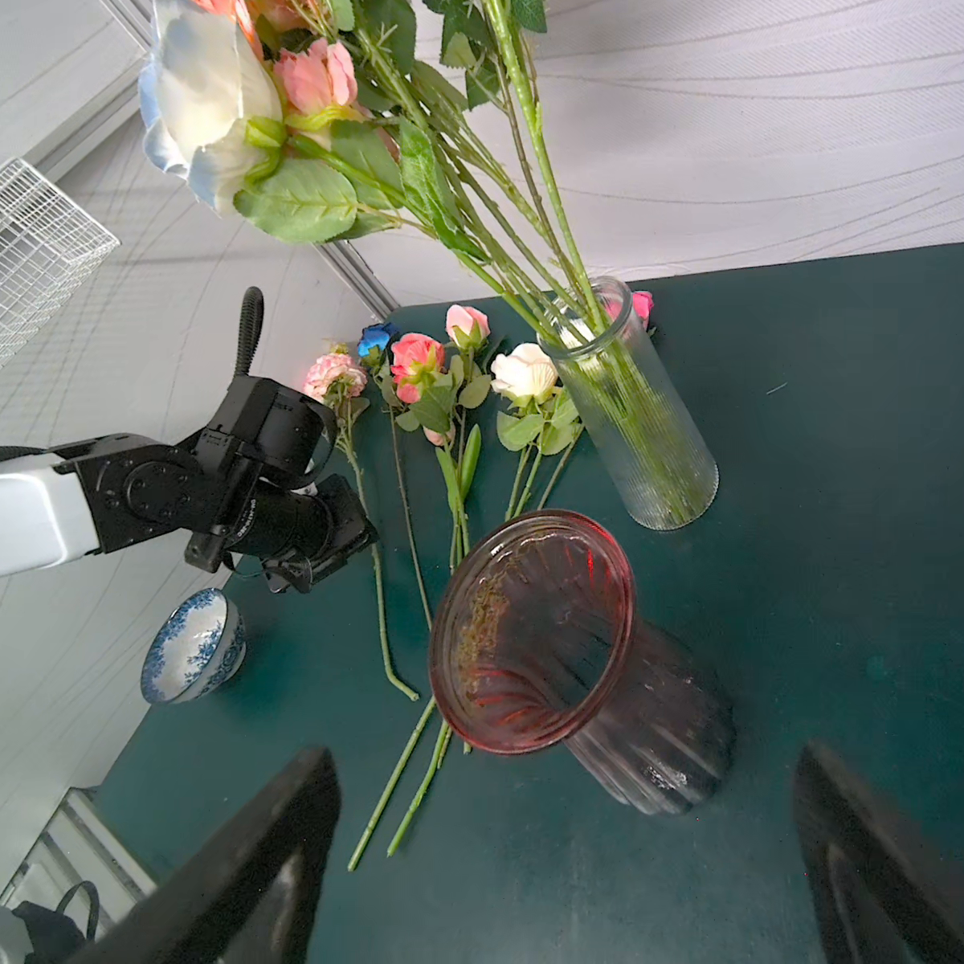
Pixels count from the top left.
(1) Would the gripper still be short of the vase seen at (637, 419) after advancing 0.8 m in the direction it points?
Solution: No
(2) gripper to the vase seen at (637, 419): go left or go right?
Solution: right
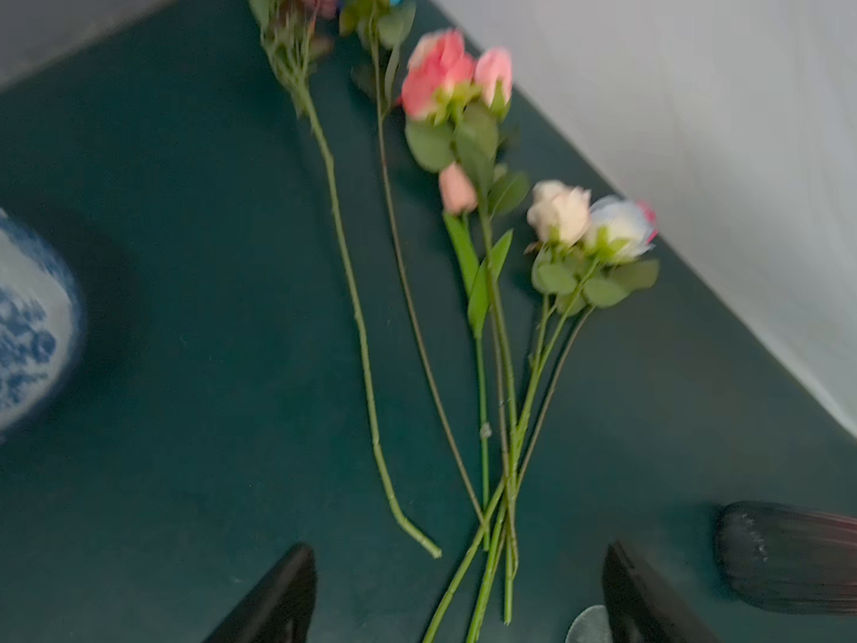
(3) Would the gripper still be short of the stem seen at (303, 93) after advancing 0.59 m in the direction it points?
Solution: No
(4) gripper to the stem seen at (303, 93): go left or go right?
Solution: left
